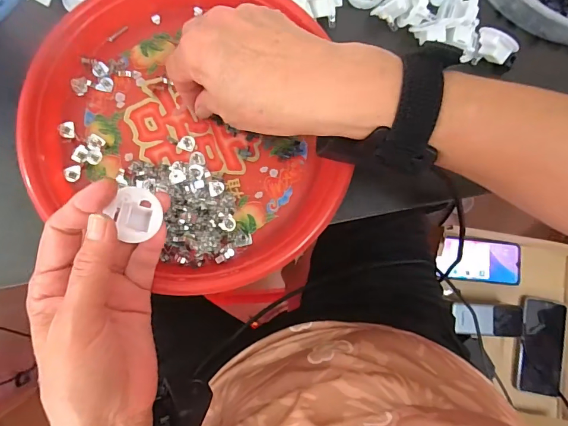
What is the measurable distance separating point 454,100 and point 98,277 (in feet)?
0.658

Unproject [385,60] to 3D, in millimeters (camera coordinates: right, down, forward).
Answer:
(51, -77, 197)

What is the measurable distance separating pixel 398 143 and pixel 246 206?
13.4 centimetres

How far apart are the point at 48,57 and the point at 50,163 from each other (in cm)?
7.7

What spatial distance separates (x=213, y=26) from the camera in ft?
0.690

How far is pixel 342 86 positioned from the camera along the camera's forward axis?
195 millimetres

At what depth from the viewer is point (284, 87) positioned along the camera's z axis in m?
0.199

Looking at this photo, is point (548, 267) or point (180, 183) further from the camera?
point (548, 267)

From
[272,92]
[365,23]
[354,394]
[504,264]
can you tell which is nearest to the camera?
[272,92]

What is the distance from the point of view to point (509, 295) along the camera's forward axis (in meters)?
0.744

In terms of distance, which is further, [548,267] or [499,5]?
[548,267]

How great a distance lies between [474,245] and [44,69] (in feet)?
2.354

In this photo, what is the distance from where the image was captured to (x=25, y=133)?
0.870ft

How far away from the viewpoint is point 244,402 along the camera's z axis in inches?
12.45

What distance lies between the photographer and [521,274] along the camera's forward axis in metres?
0.748

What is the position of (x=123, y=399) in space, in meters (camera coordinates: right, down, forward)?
(-0.086, 0.099, 0.204)

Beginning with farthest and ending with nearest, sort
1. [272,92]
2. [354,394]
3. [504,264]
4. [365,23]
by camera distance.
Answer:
[504,264], [365,23], [354,394], [272,92]

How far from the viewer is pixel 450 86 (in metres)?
0.192

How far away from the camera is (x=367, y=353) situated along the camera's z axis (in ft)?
1.071

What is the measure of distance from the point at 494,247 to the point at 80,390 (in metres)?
0.733

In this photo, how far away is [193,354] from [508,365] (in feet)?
1.856

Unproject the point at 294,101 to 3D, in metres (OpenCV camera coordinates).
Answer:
(0.005, -0.058, 0.199)

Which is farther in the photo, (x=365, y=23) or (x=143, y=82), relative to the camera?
(x=365, y=23)
